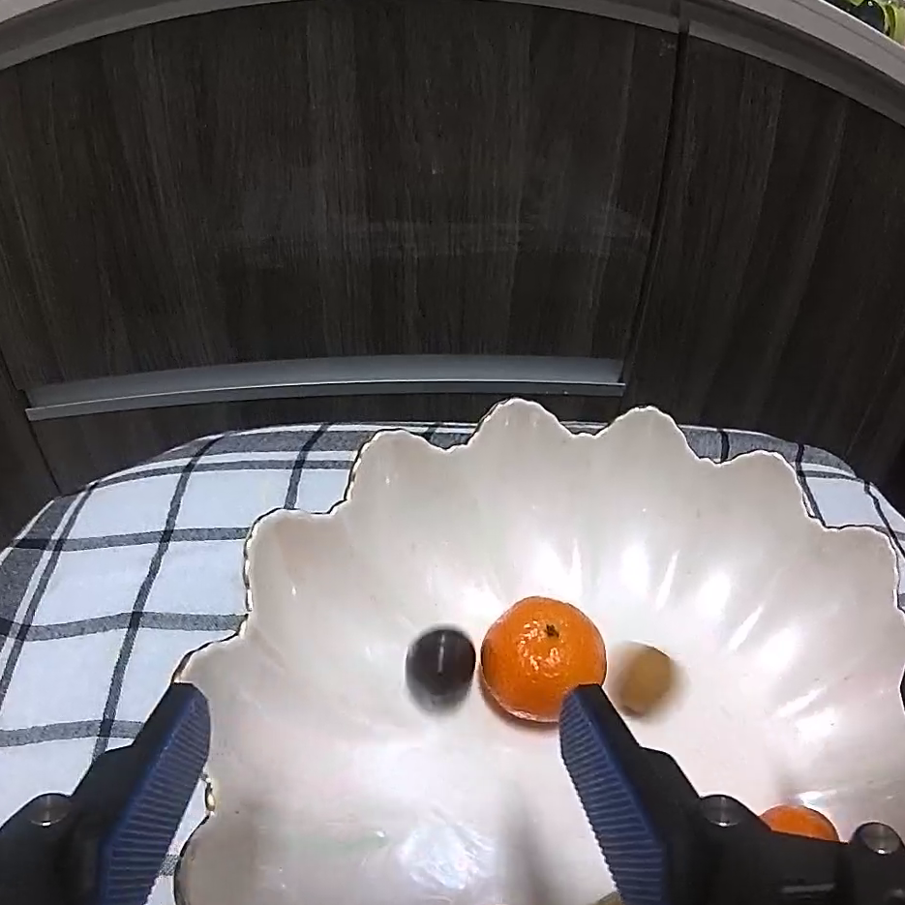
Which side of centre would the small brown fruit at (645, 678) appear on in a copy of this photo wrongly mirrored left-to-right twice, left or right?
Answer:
Right
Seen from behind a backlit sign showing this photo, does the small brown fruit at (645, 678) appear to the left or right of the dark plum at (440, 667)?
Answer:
Left
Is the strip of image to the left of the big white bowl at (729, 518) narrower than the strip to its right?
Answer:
No
